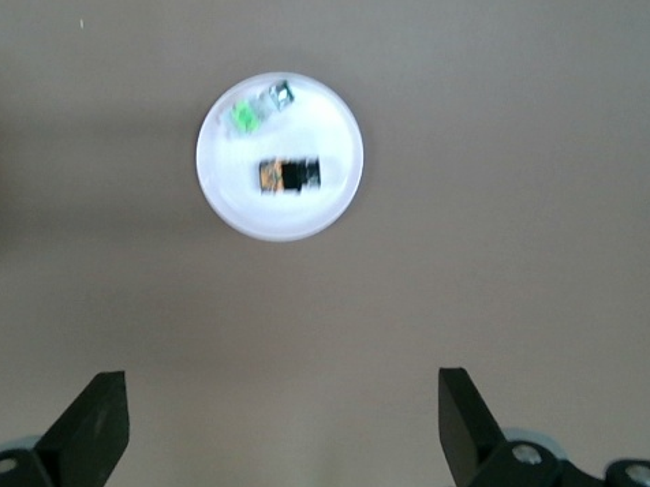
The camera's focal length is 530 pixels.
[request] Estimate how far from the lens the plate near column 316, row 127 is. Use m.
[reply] 0.595 meters
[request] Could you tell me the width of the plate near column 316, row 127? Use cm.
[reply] 18.4 centimeters
